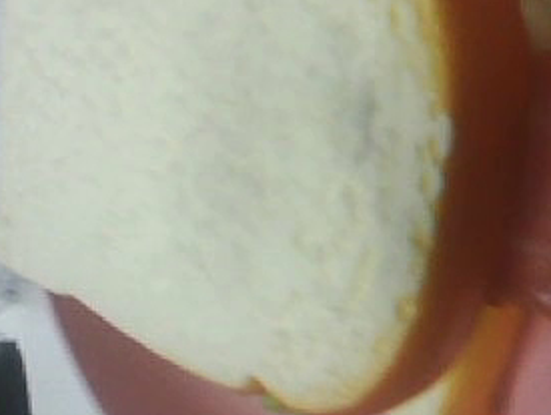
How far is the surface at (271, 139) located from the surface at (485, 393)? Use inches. 2.9 in
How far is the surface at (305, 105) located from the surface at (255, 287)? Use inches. 1.4 in
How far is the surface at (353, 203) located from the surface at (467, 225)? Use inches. 0.7 in
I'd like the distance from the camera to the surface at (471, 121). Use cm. 14.6 cm
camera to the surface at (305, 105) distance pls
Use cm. 16.1 cm
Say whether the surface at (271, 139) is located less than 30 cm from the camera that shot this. yes
